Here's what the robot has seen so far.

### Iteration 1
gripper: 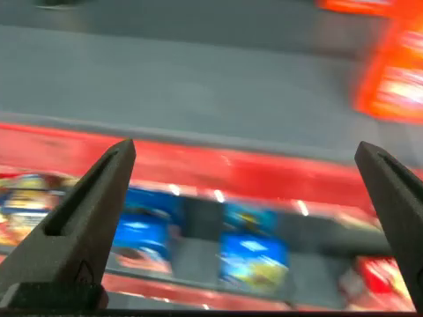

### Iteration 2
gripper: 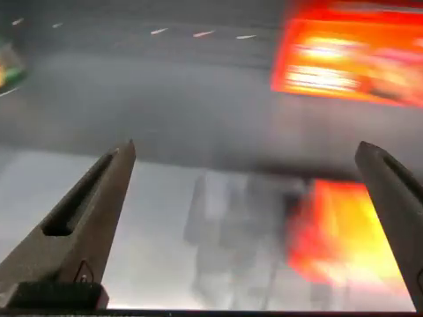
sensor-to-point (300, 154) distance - 31.1 centimeters
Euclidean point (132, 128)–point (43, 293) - 29.0 centimeters
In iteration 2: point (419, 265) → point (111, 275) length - 24.3 centimeters
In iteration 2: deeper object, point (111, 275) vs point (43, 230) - Point (111, 275)
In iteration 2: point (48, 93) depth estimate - 37.3 centimeters
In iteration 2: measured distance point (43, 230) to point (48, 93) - 35.1 centimeters
